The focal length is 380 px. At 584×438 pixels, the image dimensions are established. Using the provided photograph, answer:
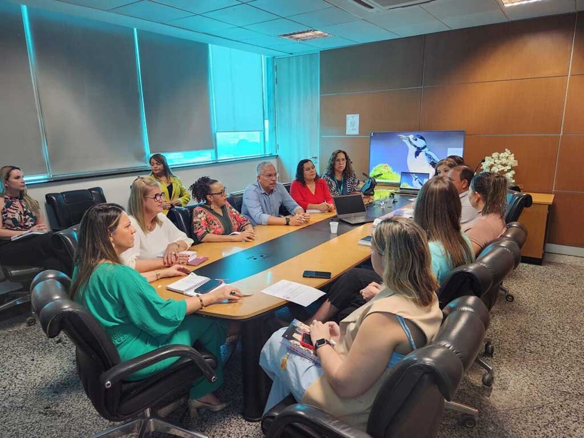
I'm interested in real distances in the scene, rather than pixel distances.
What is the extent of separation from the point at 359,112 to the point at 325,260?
158 inches

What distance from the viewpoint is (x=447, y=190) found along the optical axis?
2.03 meters

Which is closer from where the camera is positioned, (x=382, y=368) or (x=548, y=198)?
(x=382, y=368)

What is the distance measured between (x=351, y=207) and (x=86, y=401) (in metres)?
2.54

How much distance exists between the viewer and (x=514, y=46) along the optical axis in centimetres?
456

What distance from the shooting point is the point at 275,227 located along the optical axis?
3.42 metres

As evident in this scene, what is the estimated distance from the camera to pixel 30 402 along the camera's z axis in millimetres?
2254

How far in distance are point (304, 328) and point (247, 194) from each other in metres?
2.13

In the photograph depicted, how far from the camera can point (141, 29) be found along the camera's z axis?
16.1 feet

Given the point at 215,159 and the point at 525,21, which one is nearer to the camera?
the point at 525,21

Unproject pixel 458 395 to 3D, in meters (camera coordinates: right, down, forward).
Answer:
(0.99, 1.05, 2.25)

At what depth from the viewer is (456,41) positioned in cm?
491

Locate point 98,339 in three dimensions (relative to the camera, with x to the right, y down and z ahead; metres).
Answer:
(-0.74, 0.46, 1.44)

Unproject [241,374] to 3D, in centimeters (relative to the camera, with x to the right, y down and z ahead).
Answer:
(-33, 101, 244)

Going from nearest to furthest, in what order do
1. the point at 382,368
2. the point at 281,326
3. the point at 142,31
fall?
the point at 382,368 < the point at 281,326 < the point at 142,31

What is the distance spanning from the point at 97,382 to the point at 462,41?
536 centimetres

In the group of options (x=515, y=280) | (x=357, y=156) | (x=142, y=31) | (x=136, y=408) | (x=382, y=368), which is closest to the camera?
(x=382, y=368)

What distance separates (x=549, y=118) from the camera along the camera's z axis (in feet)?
14.8

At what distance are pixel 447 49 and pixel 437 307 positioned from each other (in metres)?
4.70

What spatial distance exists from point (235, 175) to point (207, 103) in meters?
1.26

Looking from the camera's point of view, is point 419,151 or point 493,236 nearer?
point 493,236

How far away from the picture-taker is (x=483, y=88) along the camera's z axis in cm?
484

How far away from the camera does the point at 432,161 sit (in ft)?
17.1
